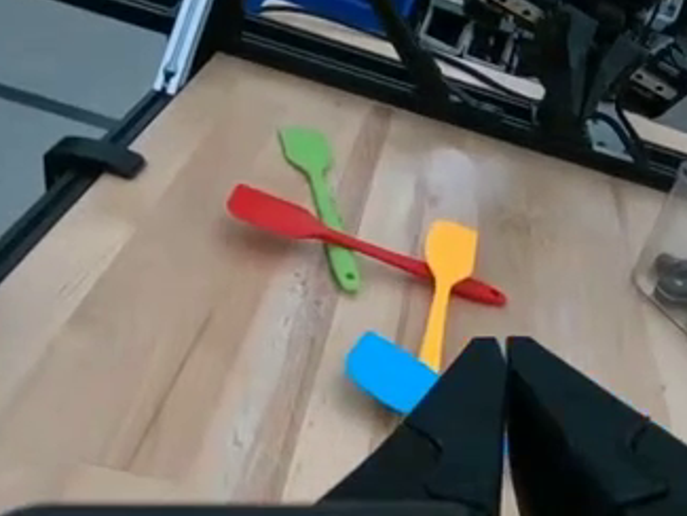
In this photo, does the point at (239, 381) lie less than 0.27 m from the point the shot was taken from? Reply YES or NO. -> NO
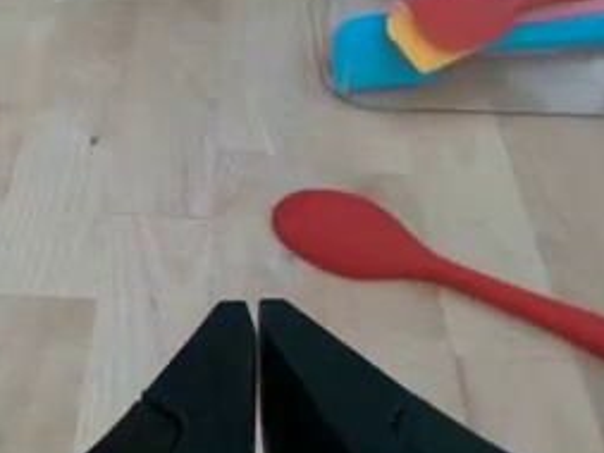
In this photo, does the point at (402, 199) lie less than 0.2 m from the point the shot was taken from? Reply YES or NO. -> NO
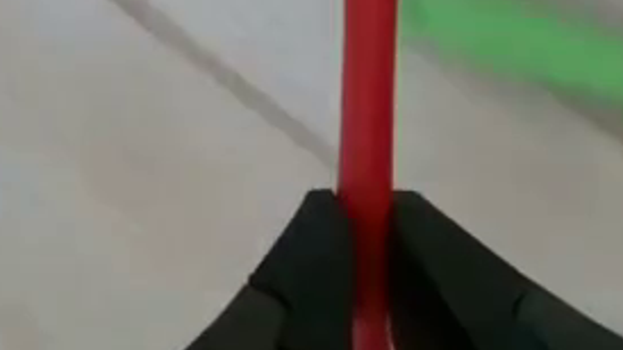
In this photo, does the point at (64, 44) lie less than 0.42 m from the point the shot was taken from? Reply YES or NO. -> YES
